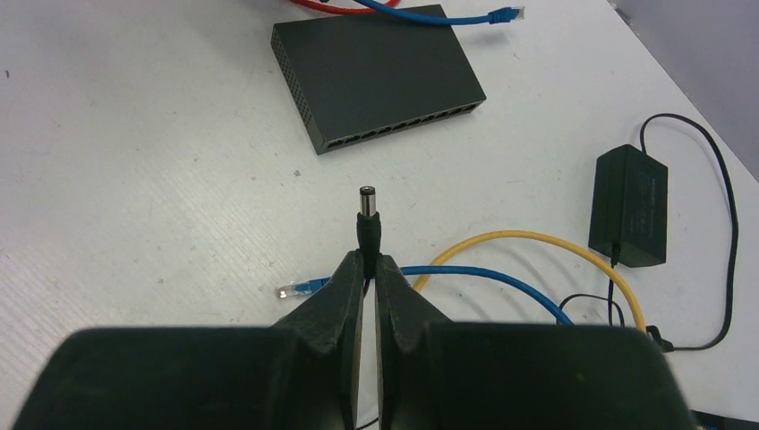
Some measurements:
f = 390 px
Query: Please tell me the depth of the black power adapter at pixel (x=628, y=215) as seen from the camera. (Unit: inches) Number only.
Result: 14
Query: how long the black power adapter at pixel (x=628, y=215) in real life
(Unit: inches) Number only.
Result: 5
